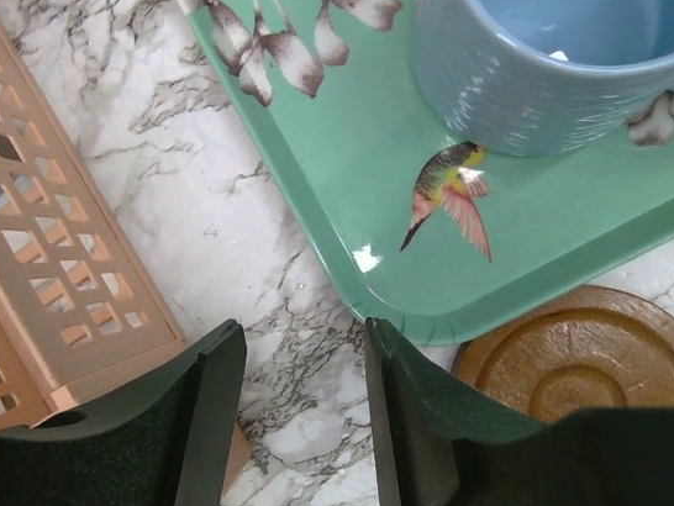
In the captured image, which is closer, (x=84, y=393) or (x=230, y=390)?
(x=230, y=390)

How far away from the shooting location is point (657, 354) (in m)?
0.20

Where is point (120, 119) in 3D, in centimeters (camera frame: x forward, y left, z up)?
(23.9, 10.8, 6.7)

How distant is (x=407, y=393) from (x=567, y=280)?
0.457ft

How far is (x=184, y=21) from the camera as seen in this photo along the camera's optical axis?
23.5cm

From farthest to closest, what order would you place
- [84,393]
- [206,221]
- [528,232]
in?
[206,221] > [528,232] > [84,393]

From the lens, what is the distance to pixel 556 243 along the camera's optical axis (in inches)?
8.31

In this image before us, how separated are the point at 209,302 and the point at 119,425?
169 millimetres

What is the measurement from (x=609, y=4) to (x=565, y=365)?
153mm

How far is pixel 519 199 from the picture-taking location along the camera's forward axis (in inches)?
8.37

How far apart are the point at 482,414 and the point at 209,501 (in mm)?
62

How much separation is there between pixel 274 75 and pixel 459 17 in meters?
0.11

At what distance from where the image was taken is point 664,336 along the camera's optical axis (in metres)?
0.20

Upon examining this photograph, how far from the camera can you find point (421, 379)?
0.307 feet

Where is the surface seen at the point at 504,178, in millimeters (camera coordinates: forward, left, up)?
(213, -73, 32)

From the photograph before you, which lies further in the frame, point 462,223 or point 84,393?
point 462,223

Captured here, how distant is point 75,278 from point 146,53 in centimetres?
11.6

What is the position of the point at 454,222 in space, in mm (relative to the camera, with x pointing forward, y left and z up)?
(216, -52, 13)

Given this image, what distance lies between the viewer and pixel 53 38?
24.3cm

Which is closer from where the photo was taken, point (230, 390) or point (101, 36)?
point (230, 390)

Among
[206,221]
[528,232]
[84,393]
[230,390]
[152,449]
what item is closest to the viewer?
[152,449]

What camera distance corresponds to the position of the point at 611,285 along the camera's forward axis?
212 mm

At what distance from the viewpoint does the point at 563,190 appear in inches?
8.28
